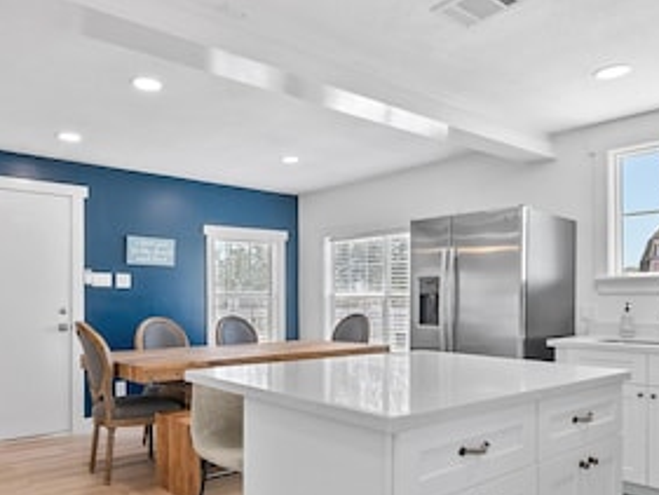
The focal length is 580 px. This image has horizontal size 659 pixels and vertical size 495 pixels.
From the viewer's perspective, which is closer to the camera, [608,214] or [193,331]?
[608,214]

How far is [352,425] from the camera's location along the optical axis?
1.38 m

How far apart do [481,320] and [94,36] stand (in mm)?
2838

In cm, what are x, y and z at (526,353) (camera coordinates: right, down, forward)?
(126, 69, 366)

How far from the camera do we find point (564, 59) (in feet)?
9.96

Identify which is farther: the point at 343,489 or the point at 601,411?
the point at 601,411

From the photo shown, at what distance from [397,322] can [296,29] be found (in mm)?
3455

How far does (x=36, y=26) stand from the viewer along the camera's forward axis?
268 cm

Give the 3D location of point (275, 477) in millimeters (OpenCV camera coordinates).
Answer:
(-155, 668, 1637)

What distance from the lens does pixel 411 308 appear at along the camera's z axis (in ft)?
14.6

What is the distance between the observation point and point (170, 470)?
11.5 feet

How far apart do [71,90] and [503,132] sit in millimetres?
2700

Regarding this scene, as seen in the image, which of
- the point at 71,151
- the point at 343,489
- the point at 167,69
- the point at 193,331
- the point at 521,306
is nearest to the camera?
the point at 343,489

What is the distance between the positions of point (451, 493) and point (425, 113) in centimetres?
243

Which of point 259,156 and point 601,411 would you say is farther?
point 259,156

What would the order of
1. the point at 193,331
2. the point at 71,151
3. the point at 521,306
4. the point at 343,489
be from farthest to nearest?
the point at 193,331 > the point at 71,151 > the point at 521,306 > the point at 343,489

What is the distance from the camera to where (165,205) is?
574cm

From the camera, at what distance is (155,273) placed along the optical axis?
18.5ft

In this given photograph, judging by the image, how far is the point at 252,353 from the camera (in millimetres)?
4175

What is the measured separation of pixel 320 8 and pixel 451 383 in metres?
1.66

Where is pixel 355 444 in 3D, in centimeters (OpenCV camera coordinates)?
(6, 49, 139)

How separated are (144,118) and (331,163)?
5.86 feet

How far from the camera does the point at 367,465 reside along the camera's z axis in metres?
1.35
